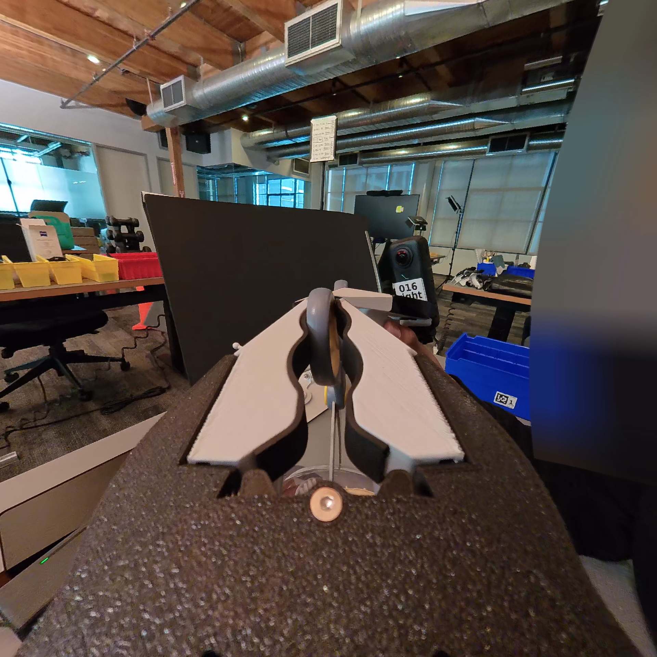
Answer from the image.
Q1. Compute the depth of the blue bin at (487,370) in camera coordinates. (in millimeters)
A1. 625 millimeters

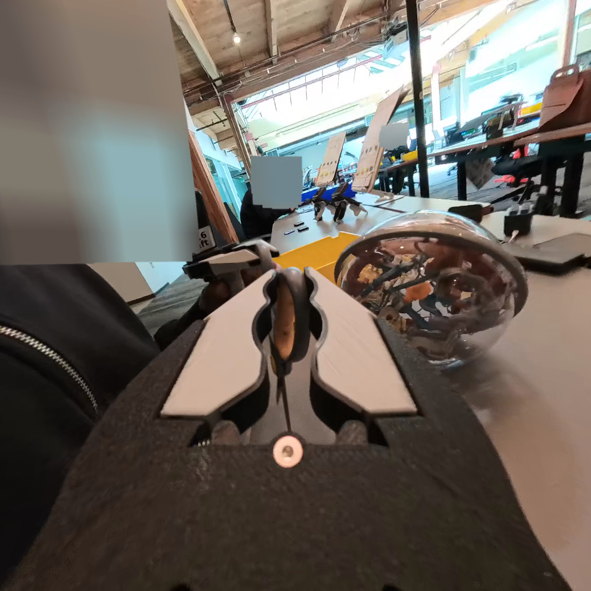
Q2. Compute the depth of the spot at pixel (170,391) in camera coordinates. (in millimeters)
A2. 68 millimeters

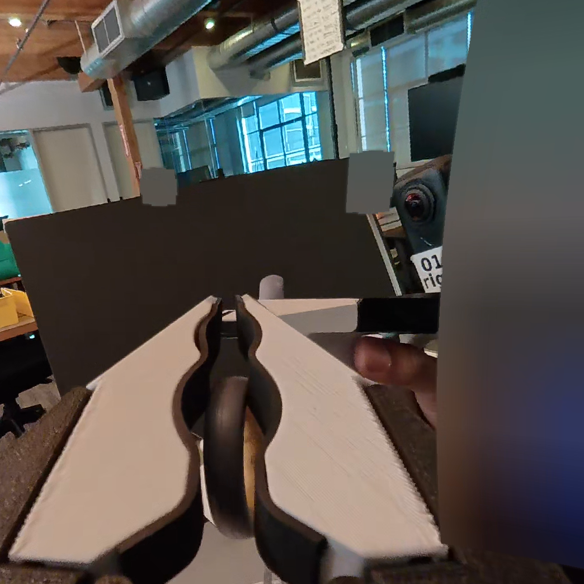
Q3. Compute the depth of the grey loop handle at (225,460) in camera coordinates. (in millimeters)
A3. 104 millimeters

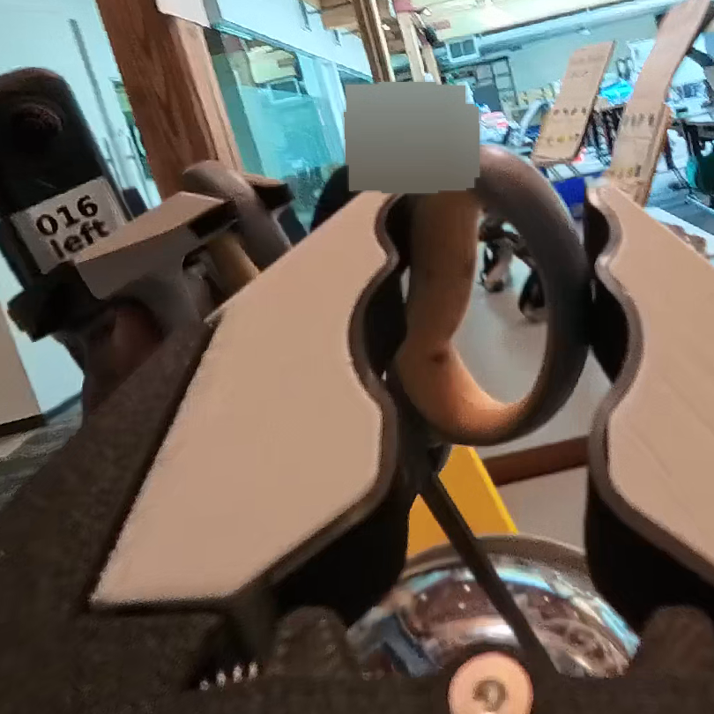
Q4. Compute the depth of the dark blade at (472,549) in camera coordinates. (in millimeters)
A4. 216 millimeters

